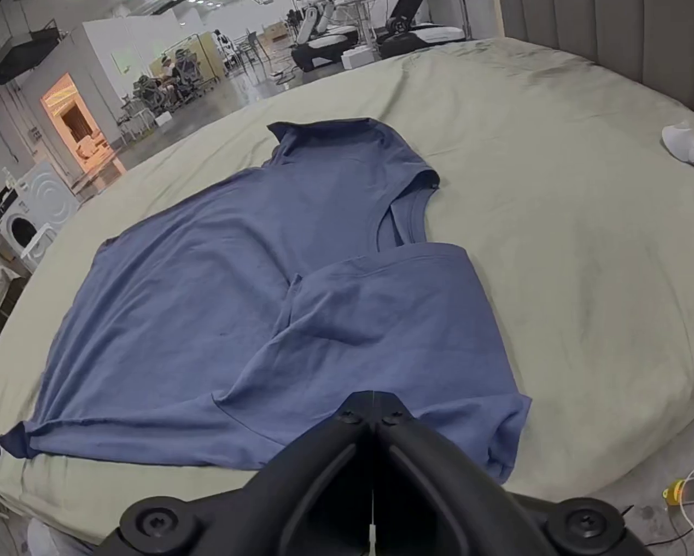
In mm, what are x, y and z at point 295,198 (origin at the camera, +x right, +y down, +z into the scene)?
(-66, -100, 386)

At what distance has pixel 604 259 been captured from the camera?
206 mm

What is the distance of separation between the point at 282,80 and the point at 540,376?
14.102ft

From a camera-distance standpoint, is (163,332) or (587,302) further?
(163,332)

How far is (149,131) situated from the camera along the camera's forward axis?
4920 millimetres

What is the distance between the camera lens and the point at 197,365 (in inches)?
10.53

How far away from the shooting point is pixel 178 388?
257mm

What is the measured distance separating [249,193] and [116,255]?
30.7 cm

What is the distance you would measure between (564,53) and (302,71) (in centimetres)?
373.3

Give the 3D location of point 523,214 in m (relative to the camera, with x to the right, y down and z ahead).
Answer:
(0.172, -0.062, 0.267)

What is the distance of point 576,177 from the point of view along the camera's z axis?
27.6 centimetres

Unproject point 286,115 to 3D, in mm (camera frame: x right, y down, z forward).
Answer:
(-158, -406, 707)

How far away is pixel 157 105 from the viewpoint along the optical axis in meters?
4.907

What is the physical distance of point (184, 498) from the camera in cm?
18.8

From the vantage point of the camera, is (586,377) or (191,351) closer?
(586,377)

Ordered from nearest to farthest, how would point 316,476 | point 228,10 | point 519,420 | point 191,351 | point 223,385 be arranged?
point 316,476 → point 519,420 → point 223,385 → point 191,351 → point 228,10

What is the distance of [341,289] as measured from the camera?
9.50 inches

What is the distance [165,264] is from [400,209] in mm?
318

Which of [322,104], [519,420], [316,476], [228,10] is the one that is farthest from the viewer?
[228,10]

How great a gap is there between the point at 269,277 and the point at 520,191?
0.277 metres

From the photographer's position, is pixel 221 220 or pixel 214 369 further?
pixel 221 220

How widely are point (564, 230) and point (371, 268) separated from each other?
7.28 inches

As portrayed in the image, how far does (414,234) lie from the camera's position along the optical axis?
0.290 meters
